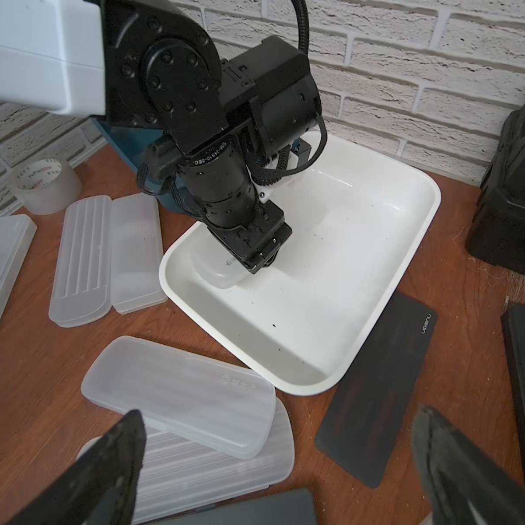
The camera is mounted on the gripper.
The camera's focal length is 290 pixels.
Q: How far should the hand move laterally to line up with the white tray at x=330, y=318 in cm?
A: Right: 6 centimeters
Q: Find: distance between gripper tips and the black case at x=376, y=386. In cm, please.
A: 26 centimeters
Q: Along the gripper's pointing direction, would the frosted case at x=216, y=272 lie beyond a 15 centimeters advance?
A: Yes
Q: How far apart sideways are the gripper tips and the frosted case at x=216, y=272, and in what direction in cm?
A: Left: 9 centimeters
